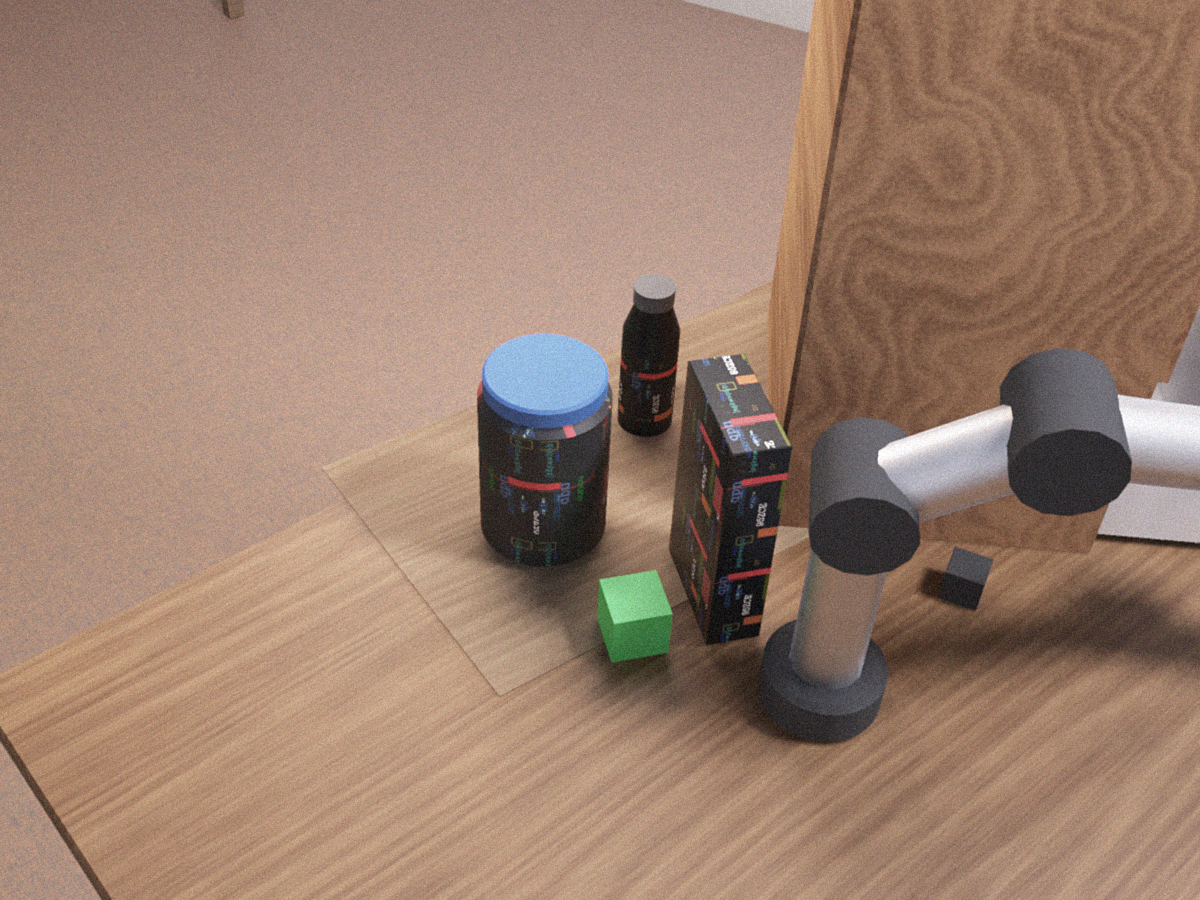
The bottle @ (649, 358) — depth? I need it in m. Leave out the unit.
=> 1.004
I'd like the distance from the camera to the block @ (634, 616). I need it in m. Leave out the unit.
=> 0.873
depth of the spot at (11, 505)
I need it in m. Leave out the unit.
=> 2.134
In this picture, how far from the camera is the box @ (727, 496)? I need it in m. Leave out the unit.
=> 0.815
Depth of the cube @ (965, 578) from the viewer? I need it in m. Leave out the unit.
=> 0.925
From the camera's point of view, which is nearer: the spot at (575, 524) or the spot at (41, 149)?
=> spot at (575, 524)
